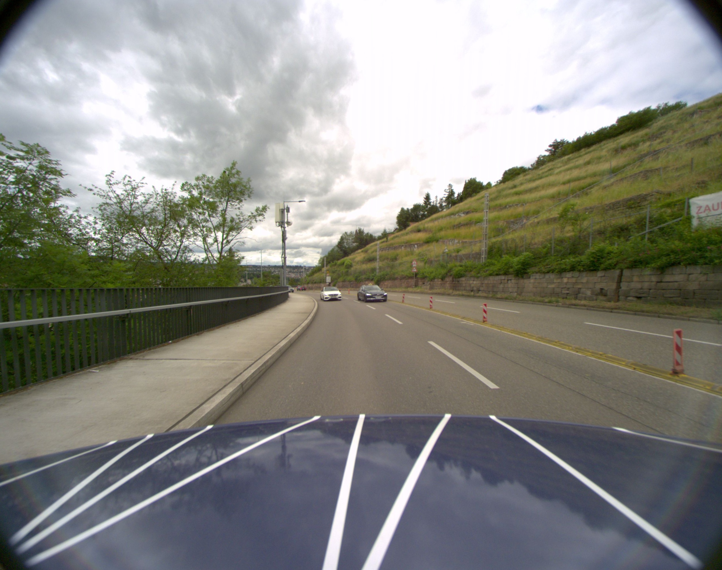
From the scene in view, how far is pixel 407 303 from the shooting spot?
19070mm

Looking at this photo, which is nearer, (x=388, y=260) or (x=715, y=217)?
(x=715, y=217)

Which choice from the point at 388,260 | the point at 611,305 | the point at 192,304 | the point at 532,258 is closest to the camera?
the point at 192,304

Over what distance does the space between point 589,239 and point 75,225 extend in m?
22.5

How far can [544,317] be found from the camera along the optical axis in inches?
413

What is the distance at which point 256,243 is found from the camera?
11924mm

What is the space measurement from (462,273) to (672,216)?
13.4 meters

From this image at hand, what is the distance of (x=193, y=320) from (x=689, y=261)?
52.1ft

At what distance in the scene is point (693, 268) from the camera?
28.3 ft

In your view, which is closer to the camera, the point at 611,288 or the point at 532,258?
the point at 611,288

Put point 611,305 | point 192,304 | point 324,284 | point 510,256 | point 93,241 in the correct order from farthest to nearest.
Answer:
point 324,284
point 510,256
point 611,305
point 93,241
point 192,304

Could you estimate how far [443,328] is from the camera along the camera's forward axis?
28.8ft

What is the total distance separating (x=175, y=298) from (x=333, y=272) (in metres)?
67.0

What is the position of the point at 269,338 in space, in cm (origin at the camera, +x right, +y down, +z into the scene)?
(-271, 146, 738)

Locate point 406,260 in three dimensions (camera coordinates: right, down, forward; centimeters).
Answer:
(805, -500, 4584)

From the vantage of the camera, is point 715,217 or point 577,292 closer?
point 715,217

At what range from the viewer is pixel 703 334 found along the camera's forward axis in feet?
22.6

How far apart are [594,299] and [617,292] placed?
0.99m

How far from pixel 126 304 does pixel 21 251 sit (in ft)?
8.57

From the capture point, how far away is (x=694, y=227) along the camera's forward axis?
9.24 m

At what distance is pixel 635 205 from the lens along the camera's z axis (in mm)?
14842

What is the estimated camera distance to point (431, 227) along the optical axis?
55307 millimetres

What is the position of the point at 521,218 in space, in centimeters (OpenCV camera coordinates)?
(2063, -901, 3299)
